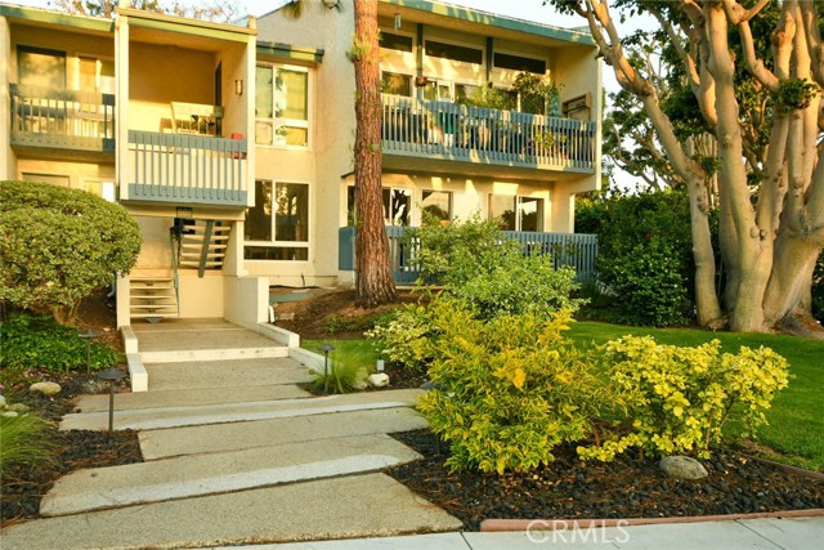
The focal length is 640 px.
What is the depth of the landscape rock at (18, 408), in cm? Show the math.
Opposite edges: (3, 411), (29, 408)
Actual size ≈ 25.5 cm
Size in pixels = √((29 − 3)² + (411 − 408)²) = 26 px
Depth = focal length × actual size ÷ size in pixels = 640 × 25.5 ÷ 26 = 627.7 cm
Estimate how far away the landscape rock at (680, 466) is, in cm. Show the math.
Opposite edges: (658, 465), (707, 470)
Actual size ≈ 36.9 cm
Size in pixels = √((707 − 658)² + (470 − 465)²) = 49 px
Depth = focal length × actual size ÷ size in pixels = 640 × 36.9 ÷ 49 = 482.0 cm
